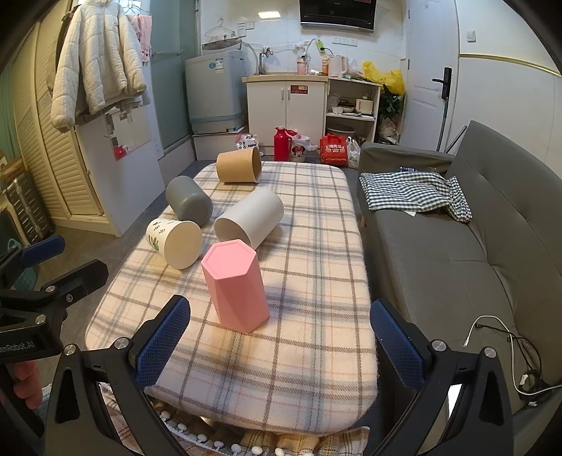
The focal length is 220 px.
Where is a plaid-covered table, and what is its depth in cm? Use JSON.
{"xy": [309, 267], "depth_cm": 30.8}
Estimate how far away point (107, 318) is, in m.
0.225
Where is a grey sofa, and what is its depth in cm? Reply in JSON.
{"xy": [457, 246], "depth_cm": 60.8}
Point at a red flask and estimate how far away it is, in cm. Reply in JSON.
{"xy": [282, 144], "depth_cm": 161.2}
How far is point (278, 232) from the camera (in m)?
0.367
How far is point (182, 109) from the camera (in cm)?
162.7
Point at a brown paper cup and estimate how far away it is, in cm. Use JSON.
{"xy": [239, 167], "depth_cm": 45.1}
